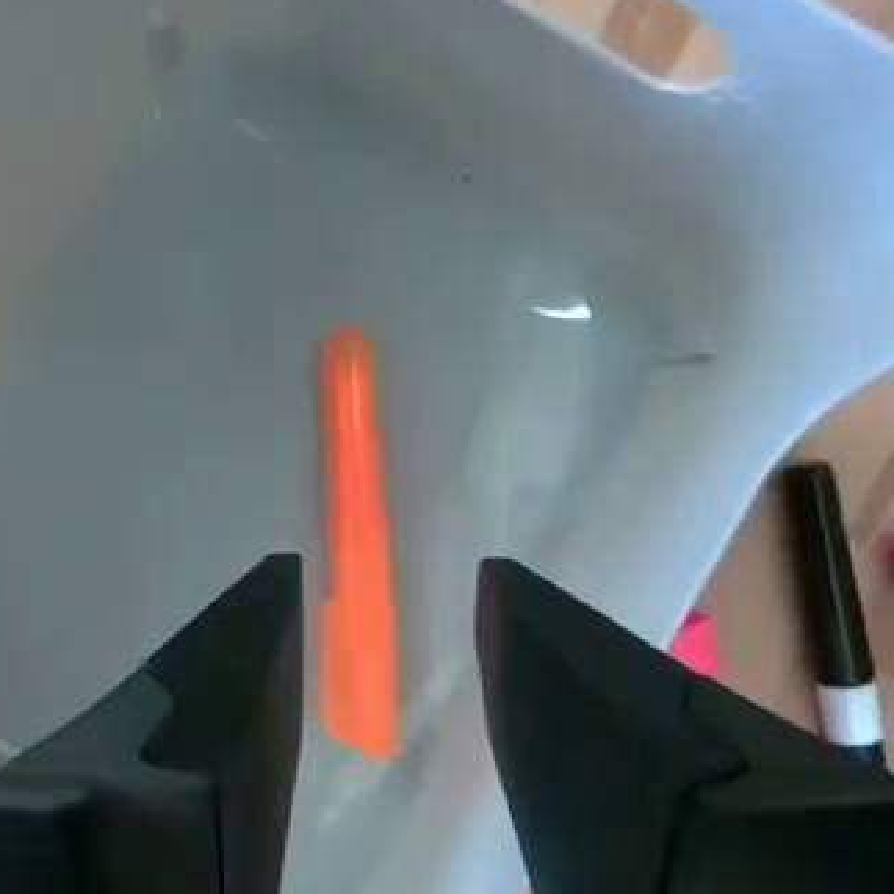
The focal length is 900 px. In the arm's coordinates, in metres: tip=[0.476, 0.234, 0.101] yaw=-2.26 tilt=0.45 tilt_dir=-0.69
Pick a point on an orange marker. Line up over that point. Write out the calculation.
Orange marker: at (355, 566)
Where the gripper would land: (378, 581)
Offset right in the picture ≈ -0.004 m
Offset up in the picture ≈ 0.003 m
Picture right, in the arm's axes = (cos(yaw), sin(yaw)) = (cos(-2.26), sin(-2.26)) = (-0.636, -0.772)
Picture up, in the arm's axes = (-sin(yaw), cos(yaw)) = (0.772, -0.636)
Move = offset right × picture right + offset up × picture up = -0.004 × (-0.636, -0.772) + 0.003 × (0.772, -0.636) = (0.005, 0.001) m
New position = tip + move = (0.476, 0.234) + (0.005, 0.001) = (0.481, 0.235) m
Distance to move = √(0.005² + 0.001²) = 0.005 m
Already lined up (within 0.02 m)? 0.005 < 0.02, so yes
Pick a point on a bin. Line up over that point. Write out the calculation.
Bin: at (45, 358)
Where the gripper would land: (378, 581)
Offset right in the picture ≈ -0.066 m
Offset up in the picture ≈ 0.044 m
Picture right, in the arm's axes = (cos(yaw), sin(yaw)) = (cos(-2.26), sin(-2.26)) = (-0.636, -0.772)
Picture up, in the arm's axes = (-sin(yaw), cos(yaw)) = (0.772, -0.636)
Move = offset right × picture right + offset up × picture up = -0.066 × (-0.636, -0.772) + 0.044 × (0.772, -0.636) = (0.076, 0.023) m
New position = tip + move = (0.476, 0.234) + (0.076, 0.023) = (0.552, 0.257) m
Distance to move = √(0.076² + 0.023²) = 0.079 m
Already lined up (within 0.02 m)? 0.079 ≥ 0.02, so no
